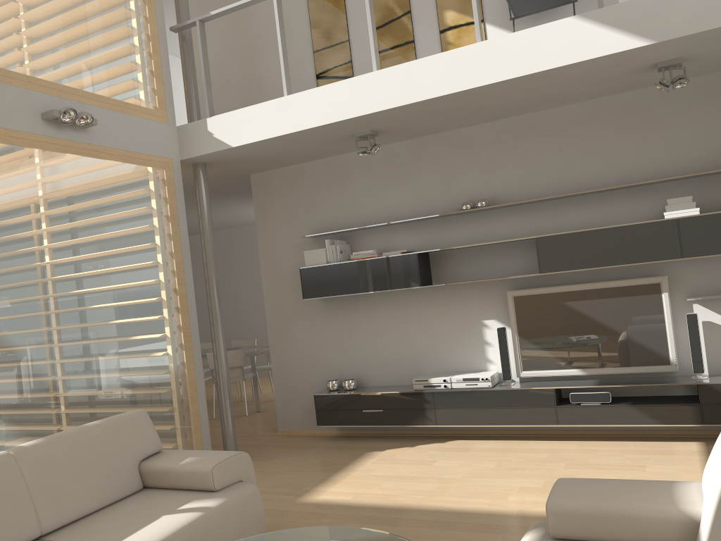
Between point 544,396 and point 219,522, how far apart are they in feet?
9.37

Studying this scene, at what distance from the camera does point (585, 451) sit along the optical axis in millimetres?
4699

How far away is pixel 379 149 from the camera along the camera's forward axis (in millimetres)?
5263

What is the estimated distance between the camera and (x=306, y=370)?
626 centimetres

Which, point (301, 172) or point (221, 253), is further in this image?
point (221, 253)

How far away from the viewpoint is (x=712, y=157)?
4.66 meters

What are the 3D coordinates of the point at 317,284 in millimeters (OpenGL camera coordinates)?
(-405, -135, -5836)

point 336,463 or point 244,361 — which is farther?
point 244,361

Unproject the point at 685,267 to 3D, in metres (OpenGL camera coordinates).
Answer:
(2.48, 0.02, -4.76)

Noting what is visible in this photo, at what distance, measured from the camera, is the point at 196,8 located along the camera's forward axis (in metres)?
6.73

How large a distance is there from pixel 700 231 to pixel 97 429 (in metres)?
4.16

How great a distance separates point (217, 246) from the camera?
37.6ft

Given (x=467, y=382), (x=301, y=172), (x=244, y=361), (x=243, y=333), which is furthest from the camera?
(x=243, y=333)

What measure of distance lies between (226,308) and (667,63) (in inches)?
345

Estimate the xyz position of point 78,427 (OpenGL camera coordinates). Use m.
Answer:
(-1.53, -0.85, -3.39)

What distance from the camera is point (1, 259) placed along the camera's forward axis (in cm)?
391

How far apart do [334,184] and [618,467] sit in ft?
11.4

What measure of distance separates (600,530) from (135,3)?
5.13 metres

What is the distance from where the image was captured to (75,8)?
4646mm

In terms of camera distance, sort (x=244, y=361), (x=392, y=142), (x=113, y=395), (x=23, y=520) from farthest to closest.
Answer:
(x=244, y=361) → (x=392, y=142) → (x=113, y=395) → (x=23, y=520)

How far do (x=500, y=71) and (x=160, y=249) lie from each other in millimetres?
2999

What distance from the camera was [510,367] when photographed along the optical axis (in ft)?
17.2

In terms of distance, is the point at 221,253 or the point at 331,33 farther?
the point at 221,253
